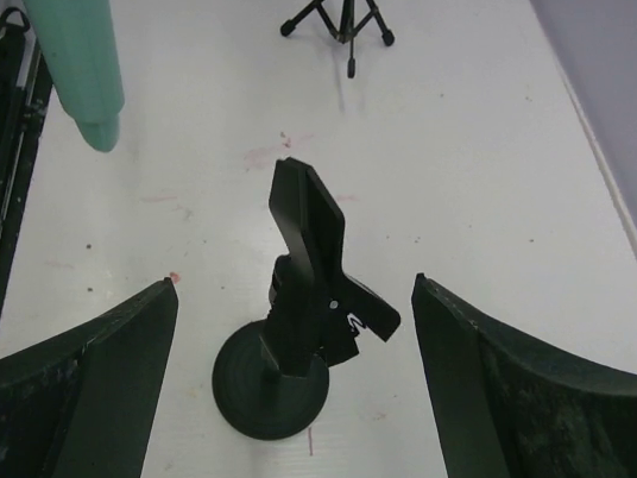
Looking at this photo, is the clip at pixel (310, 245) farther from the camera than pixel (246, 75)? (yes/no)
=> no
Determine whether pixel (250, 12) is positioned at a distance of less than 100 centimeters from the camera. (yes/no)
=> yes
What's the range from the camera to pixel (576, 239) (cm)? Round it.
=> Approximately 57 centimeters.
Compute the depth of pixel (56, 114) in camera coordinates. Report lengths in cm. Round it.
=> Somewhere near 54 centimeters.
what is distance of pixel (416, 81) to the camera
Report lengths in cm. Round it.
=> Depth: 65 centimeters.
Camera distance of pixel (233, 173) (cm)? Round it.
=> Depth: 54 centimeters.
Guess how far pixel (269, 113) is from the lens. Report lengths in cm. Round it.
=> Estimated at 58 centimeters.
